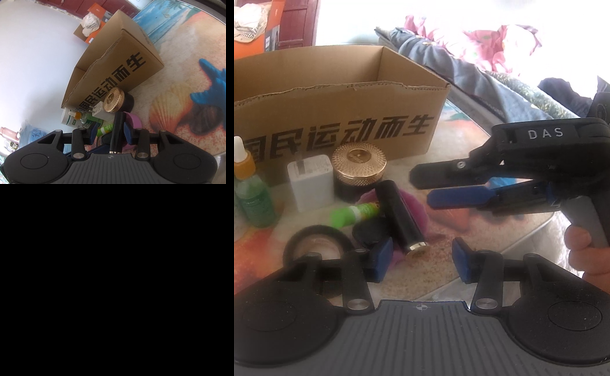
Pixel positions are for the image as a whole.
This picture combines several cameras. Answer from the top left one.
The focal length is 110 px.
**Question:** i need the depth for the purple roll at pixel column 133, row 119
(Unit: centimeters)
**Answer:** 17.1cm.

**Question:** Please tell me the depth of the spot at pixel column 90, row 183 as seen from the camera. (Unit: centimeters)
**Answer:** 3.5cm.

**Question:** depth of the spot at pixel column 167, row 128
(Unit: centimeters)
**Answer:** 14.4cm.

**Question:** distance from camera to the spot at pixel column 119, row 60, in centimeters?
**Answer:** 18.3cm.

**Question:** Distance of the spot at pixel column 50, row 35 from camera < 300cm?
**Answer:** Yes.

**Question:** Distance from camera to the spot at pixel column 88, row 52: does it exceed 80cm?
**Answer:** No.

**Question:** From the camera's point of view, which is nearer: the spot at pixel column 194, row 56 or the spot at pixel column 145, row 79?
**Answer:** The spot at pixel column 194, row 56.

